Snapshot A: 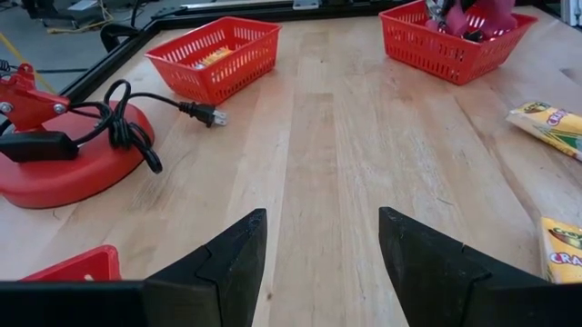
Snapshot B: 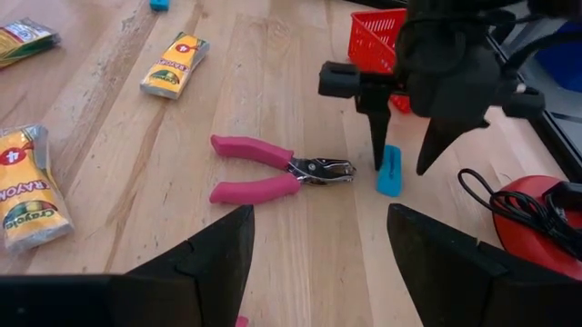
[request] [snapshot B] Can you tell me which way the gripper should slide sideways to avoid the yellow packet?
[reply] right
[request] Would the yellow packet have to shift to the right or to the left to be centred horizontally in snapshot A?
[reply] left
